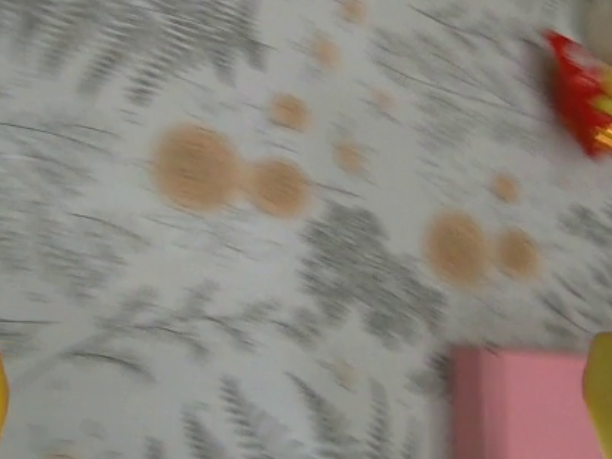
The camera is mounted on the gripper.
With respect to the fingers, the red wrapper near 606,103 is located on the right.
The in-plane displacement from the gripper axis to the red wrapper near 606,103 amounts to 7.5 inches right and 2.0 inches down.
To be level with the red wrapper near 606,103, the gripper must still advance 10.0 inches.
